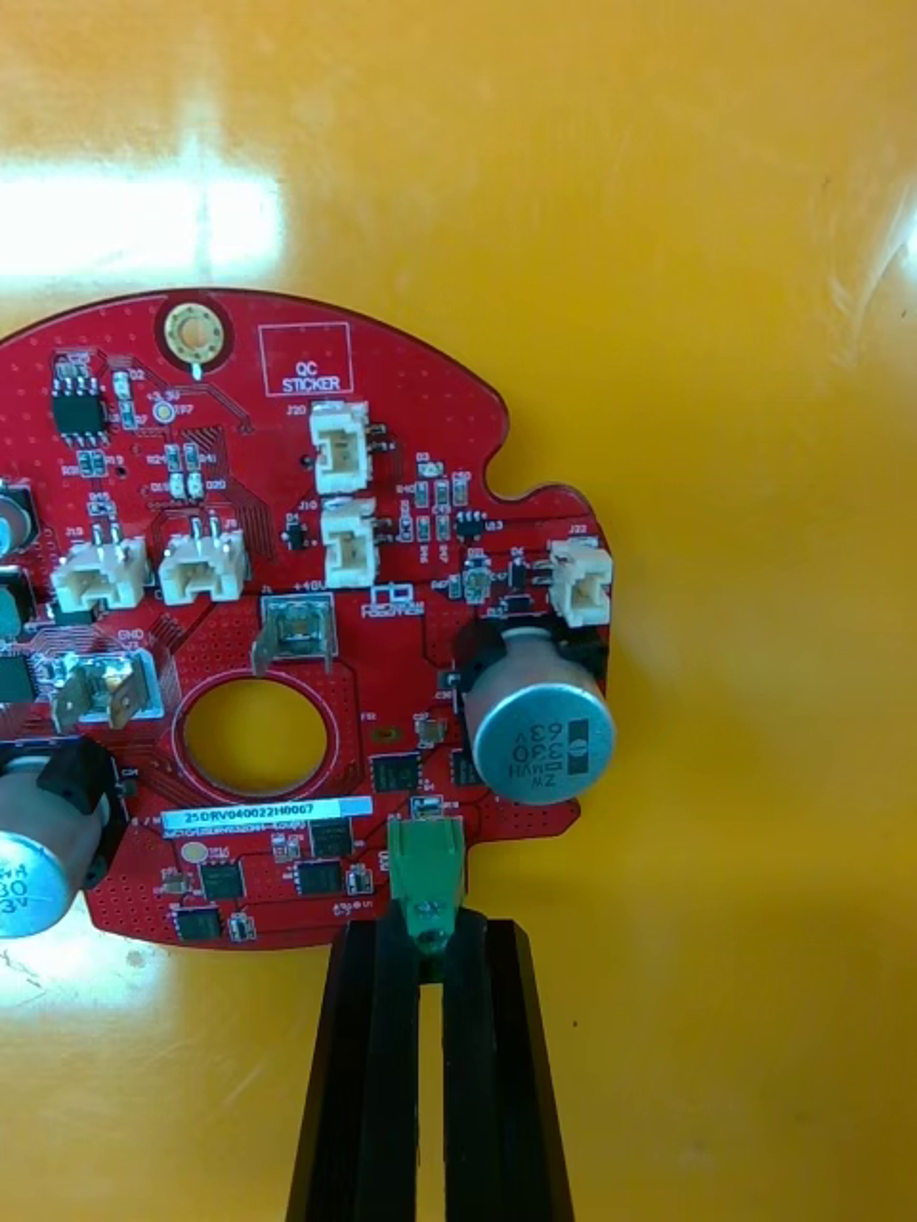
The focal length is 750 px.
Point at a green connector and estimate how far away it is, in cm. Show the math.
Position in the image: (425, 867)
Opposite edges: (425, 820), (429, 953)
Apparent size = sqrt((429 - 425)^2 + (953 - 820)^2) = 133 px
True size: about 1.6 cm
Distance from the camera = focal length * true size / apparent size = 750 * 1.6 / 133 = 9.0 cm
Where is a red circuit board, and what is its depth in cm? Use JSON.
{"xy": [247, 422], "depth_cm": 8.5}
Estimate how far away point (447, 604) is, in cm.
9.4
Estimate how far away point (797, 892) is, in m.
0.12
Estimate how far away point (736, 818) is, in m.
0.11
